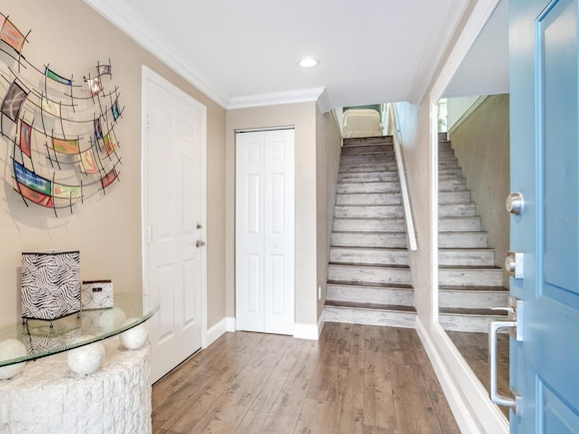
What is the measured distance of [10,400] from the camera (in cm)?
97

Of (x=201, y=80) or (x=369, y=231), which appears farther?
(x=369, y=231)

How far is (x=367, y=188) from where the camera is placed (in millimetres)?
5009

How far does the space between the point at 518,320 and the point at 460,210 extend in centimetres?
178

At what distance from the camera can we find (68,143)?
150 centimetres

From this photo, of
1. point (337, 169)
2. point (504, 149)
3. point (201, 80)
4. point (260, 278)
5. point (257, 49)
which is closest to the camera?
point (504, 149)

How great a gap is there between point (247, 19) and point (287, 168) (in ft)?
4.81

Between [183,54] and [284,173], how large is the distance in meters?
1.35

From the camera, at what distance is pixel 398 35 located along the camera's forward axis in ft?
7.01

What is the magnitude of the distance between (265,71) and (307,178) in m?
1.02

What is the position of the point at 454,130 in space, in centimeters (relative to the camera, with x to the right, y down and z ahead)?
(130, -68, 259)

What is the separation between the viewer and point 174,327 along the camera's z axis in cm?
242

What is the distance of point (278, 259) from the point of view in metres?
3.20

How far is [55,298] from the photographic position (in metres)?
1.21

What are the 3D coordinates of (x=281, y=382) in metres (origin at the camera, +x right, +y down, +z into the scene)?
(-0.06, 1.18, 2.28)

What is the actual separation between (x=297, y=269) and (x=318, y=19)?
6.83ft

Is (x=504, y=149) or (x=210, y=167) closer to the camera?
(x=504, y=149)

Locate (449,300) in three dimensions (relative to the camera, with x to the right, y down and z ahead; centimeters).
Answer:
(119, 62, 244)

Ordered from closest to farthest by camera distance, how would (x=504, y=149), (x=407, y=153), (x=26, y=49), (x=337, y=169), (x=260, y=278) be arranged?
(x=26, y=49)
(x=504, y=149)
(x=260, y=278)
(x=407, y=153)
(x=337, y=169)

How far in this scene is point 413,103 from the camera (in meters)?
3.34

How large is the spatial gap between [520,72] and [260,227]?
2.56m

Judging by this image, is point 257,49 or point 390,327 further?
point 390,327

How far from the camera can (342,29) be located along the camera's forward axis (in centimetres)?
205
